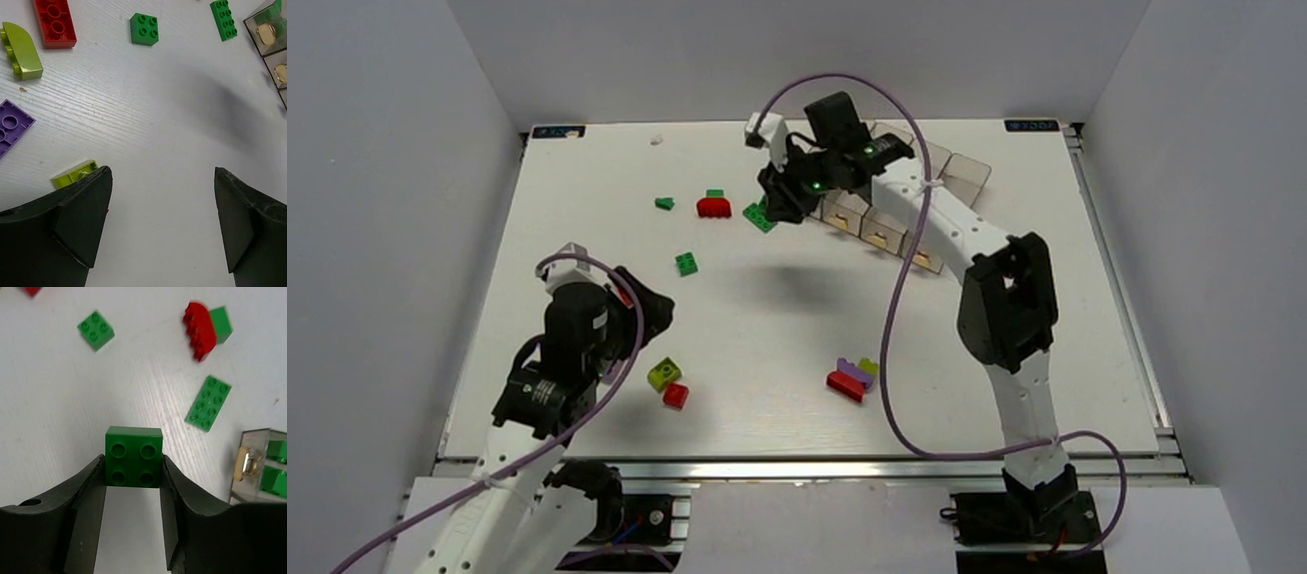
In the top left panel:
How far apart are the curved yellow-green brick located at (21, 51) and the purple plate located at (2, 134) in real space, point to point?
Approx. 3.2 inches.
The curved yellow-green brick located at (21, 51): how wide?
Approx. 1.0 inches.
